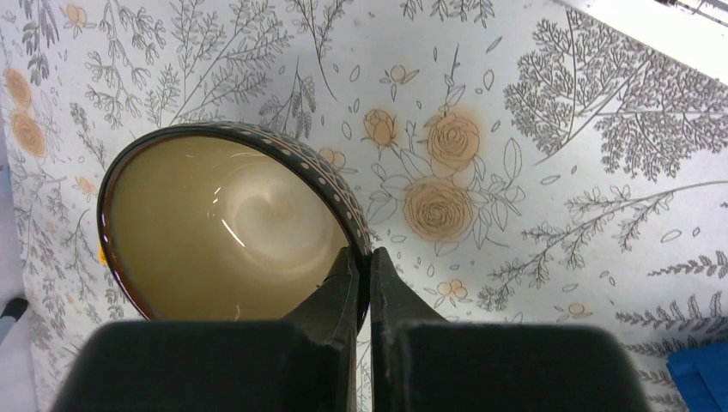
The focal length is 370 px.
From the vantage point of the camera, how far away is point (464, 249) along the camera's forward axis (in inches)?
8.35

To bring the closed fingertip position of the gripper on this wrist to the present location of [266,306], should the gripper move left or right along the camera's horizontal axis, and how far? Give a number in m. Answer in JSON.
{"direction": "left", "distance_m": 0.049}

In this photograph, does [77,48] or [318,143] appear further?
[77,48]

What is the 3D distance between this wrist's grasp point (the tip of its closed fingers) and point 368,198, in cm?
7.7

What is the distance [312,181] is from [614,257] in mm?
158

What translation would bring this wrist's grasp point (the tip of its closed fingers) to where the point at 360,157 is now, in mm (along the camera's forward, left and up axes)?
(64, 3, 48)

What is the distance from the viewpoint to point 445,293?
8.99 inches

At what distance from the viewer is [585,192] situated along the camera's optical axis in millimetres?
177

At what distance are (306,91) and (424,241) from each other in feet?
0.36

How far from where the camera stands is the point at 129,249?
0.16m

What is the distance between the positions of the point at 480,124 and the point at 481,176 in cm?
2.7

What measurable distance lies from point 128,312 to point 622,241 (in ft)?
1.40

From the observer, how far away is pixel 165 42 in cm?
23.0

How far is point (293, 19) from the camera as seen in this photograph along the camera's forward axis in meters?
0.20

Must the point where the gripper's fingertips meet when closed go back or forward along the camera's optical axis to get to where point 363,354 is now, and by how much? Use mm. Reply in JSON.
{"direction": "back", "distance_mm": 83}

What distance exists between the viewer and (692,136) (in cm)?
15.4

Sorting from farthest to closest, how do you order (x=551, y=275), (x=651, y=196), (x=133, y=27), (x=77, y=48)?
(x=77, y=48) > (x=133, y=27) > (x=551, y=275) > (x=651, y=196)

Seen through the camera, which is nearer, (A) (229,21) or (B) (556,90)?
(B) (556,90)

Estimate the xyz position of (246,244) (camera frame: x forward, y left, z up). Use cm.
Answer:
(18.7, 6.1, -1.7)

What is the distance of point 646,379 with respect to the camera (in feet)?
0.67

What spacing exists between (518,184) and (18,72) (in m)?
0.38

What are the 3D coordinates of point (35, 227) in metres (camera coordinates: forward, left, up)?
(0.376, 0.340, -0.017)

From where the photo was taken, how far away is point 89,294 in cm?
39.1

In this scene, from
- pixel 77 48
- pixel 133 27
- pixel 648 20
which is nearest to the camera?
pixel 648 20

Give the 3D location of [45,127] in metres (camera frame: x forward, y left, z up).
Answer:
(0.307, 0.269, 0.069)

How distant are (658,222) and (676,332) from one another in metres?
0.06

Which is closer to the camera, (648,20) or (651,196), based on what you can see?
(648,20)
